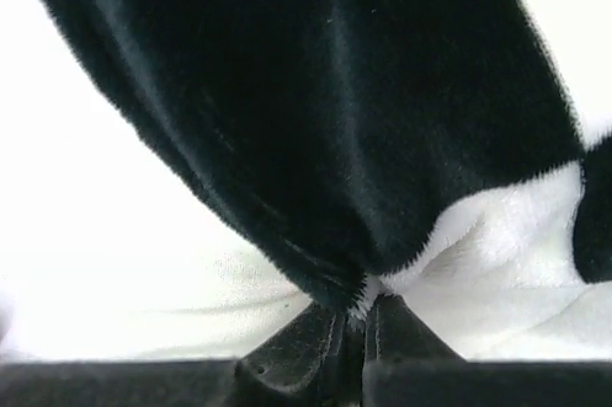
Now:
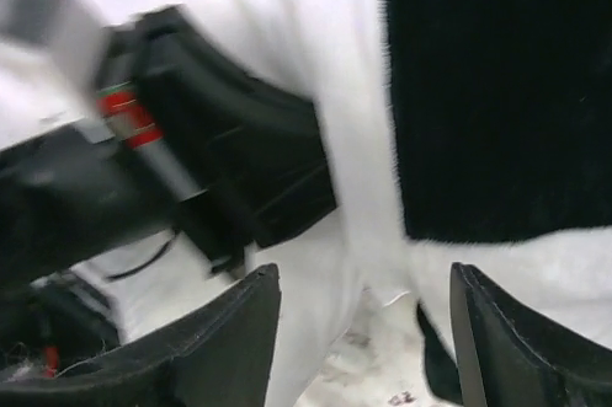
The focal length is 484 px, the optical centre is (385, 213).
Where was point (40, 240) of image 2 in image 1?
moved
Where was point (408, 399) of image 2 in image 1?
out of view
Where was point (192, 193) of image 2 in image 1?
moved
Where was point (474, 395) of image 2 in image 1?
on the gripper
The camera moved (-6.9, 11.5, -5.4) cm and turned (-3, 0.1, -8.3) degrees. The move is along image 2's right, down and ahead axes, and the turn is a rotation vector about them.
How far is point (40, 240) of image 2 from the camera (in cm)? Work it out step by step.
In image 1: it moved, so can't triangulate
Depth by eye: about 18.2 cm
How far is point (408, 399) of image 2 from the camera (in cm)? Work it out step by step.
In image 1: out of view, so can't triangulate
Depth by eye: about 39.4 cm
